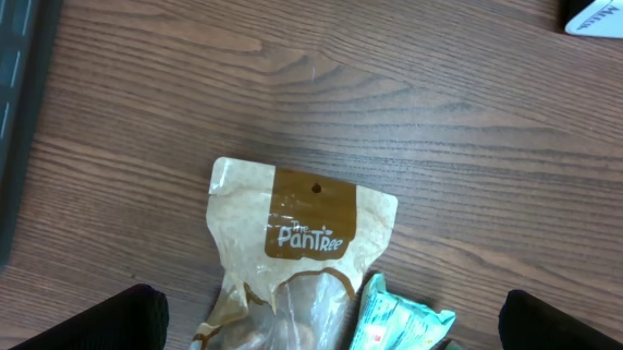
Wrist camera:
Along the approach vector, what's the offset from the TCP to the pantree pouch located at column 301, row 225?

Around 14.3 cm.

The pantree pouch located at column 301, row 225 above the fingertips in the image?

Yes.

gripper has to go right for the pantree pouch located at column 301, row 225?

No.

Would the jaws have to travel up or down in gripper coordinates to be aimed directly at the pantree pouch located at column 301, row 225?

Down.

